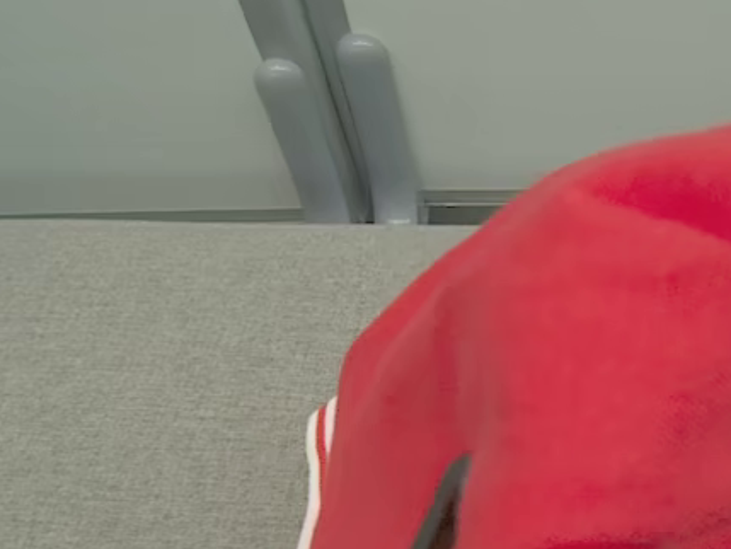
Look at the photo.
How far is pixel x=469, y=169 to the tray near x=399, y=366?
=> I can't spot any tray.
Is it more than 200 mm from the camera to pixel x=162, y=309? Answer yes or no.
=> yes
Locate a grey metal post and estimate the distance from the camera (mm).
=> x=302, y=53, 637 mm
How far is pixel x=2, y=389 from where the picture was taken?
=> ~336 mm
